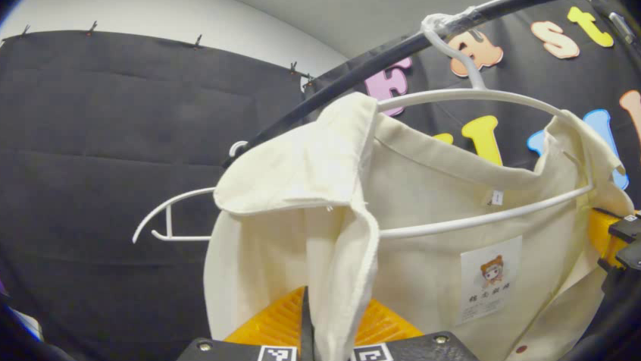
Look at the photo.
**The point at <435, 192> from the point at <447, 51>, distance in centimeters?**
Roughly 13.6 centimetres

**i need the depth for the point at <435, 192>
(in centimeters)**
Roughly 16.3 centimetres

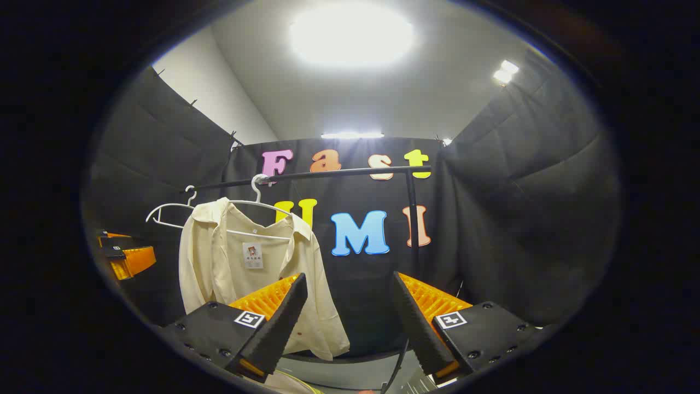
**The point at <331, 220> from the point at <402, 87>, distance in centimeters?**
Roughly 247.2 centimetres

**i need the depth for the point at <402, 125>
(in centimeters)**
Roughly 289.9 centimetres

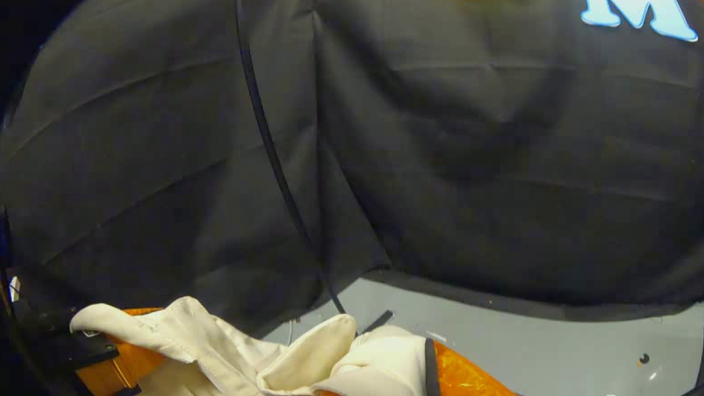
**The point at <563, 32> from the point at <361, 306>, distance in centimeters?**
Roughly 126.9 centimetres

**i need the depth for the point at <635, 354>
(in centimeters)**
Roughly 38.9 centimetres

